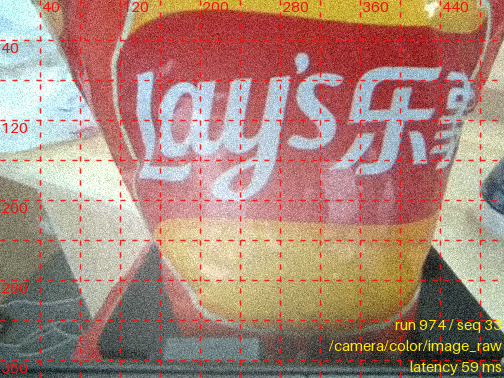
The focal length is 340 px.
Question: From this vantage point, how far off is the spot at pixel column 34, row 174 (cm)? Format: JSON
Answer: {"estimate_cm": 33.0}

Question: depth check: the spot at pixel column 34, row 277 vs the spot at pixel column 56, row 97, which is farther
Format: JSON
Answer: {"estimate": "spot at pixel column 34, row 277"}

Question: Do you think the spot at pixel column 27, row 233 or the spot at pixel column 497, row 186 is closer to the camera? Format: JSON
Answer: {"estimate": "spot at pixel column 497, row 186"}

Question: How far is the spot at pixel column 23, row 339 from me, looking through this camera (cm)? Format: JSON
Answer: {"estimate_cm": 109.3}

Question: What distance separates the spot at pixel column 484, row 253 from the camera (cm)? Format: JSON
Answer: {"estimate_cm": 29.5}

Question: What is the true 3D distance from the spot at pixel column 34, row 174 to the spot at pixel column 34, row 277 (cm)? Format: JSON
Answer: {"estimate_cm": 112.6}

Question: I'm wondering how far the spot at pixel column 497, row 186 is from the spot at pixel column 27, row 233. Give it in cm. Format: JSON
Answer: {"estimate_cm": 140.1}

